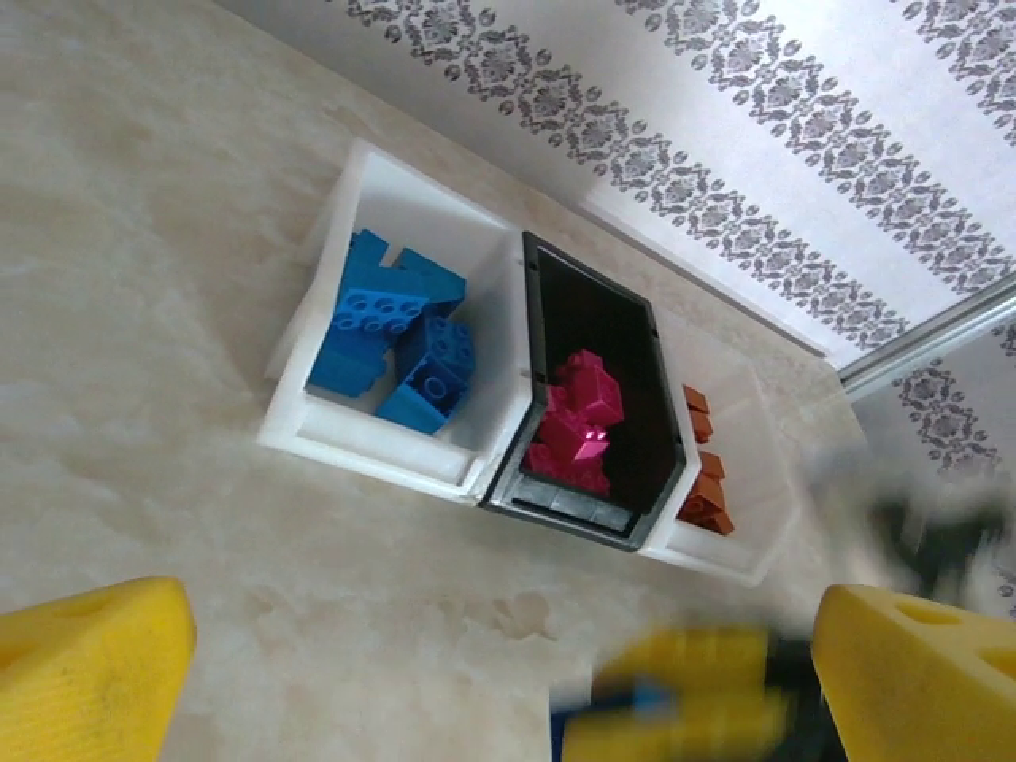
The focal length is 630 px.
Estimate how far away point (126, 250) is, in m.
0.324
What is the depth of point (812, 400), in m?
0.777
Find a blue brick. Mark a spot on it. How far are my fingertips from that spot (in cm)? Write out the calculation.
Where the fingertips would meet: pixel (502, 614), depth ~ 9.4 cm
Blue brick: pixel (351, 364), depth ~ 33.8 cm
Ahead = object depth - fingertip depth = 33.8 - 9.4 = 24.4 cm
Right of the fingertips ~ -8.0 cm
Down from the fingertips ~ -4.6 cm
Distance = sqrt(ahead**2 + right**2 + down**2) = sqrt(24.4**2 + (-8.0)**2 + (-4.6)**2) = 26.1 cm
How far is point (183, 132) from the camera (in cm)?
38.9
